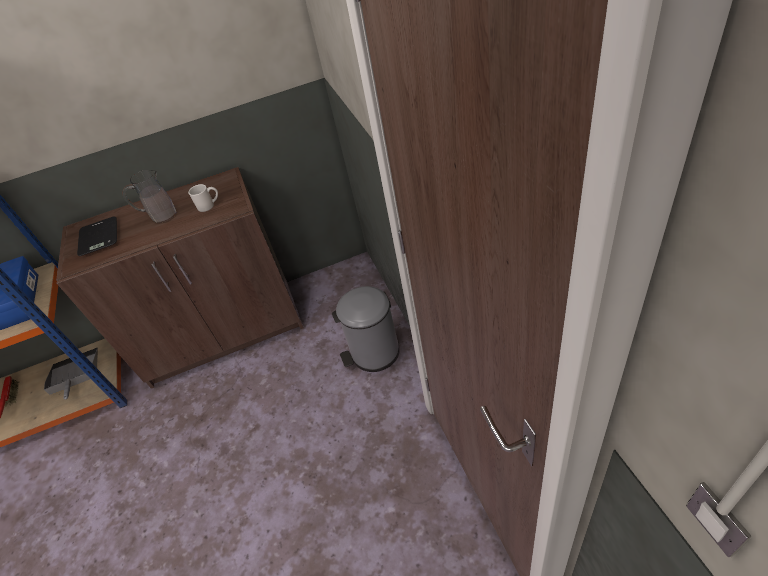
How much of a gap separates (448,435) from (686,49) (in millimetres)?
1911

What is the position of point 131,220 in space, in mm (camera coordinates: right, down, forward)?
(-1149, -307, 2367)

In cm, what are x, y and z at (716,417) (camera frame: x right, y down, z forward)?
(44.5, 17.3, 69.6)

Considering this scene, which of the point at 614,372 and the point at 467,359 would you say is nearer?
the point at 614,372

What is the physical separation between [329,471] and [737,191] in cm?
203.0

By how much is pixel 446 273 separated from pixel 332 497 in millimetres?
1328

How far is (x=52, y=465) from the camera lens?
2.503m

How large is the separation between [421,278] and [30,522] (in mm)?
2135

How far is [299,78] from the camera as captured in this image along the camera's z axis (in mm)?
2388

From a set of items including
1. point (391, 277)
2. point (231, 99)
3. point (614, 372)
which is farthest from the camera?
point (391, 277)

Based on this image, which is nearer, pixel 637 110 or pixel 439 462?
pixel 637 110

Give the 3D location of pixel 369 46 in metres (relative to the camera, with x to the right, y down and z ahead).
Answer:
(-0.033, -0.548, 1.181)

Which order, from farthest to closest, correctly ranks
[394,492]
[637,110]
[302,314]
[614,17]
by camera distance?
[302,314], [394,492], [637,110], [614,17]

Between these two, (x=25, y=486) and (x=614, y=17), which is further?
(x=25, y=486)

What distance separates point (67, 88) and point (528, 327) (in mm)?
2107

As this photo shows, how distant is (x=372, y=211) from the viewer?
2520 mm

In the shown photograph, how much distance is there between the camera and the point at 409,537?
6.610 ft

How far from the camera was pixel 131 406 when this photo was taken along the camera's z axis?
2672 mm

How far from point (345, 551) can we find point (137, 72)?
2.096m

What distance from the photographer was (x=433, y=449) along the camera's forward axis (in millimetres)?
2247

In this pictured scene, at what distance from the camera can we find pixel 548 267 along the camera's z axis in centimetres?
75.2

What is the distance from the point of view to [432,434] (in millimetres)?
2296

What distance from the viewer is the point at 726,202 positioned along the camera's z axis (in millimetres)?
552
